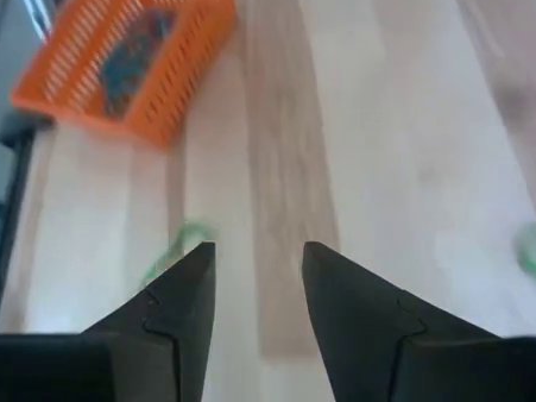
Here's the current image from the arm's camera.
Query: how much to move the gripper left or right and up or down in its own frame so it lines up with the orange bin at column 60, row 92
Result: Left by 13.3 centimetres, then up by 2.4 centimetres
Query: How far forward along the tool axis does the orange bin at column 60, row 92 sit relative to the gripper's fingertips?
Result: 19.7 centimetres
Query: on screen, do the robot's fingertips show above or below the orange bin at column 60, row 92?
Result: Below
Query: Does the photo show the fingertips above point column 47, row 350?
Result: Yes
